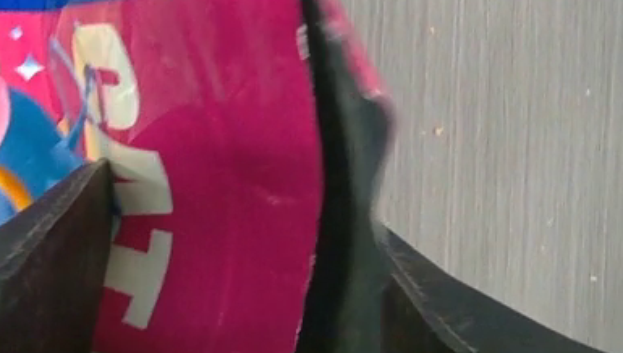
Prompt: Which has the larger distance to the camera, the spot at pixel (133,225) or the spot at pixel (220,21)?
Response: the spot at pixel (133,225)

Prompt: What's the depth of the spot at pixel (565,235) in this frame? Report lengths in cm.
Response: 59.4 centimeters

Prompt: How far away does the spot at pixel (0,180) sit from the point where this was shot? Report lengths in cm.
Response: 17.2 centimeters

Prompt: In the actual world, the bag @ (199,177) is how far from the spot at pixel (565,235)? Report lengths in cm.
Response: 52.7 centimeters

